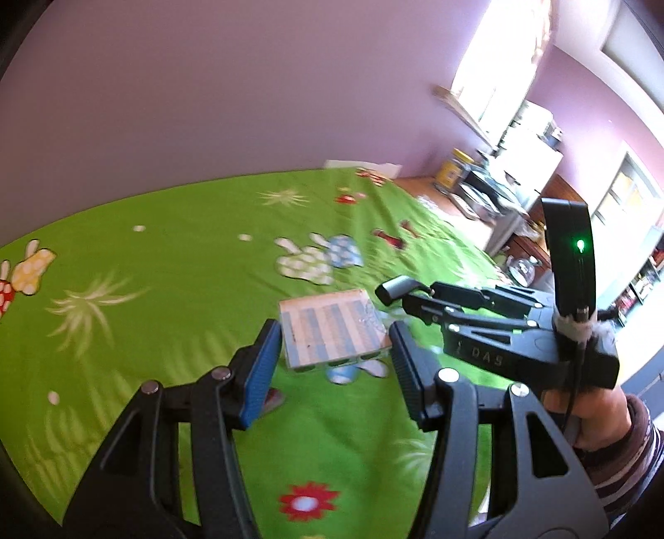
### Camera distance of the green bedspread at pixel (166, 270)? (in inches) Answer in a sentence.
The camera sees the green bedspread at pixel (166, 270) at a depth of 6.9 inches.

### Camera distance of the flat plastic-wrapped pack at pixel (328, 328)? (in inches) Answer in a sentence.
The camera sees the flat plastic-wrapped pack at pixel (328, 328) at a depth of 4.6 inches.

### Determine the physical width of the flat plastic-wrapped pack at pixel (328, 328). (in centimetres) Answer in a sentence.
Width-wise, the flat plastic-wrapped pack at pixel (328, 328) comes in at 4.8 centimetres.

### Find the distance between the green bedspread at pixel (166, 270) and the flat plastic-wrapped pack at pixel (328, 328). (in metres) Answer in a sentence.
The 3D distance between the green bedspread at pixel (166, 270) and the flat plastic-wrapped pack at pixel (328, 328) comes to 0.146 metres.

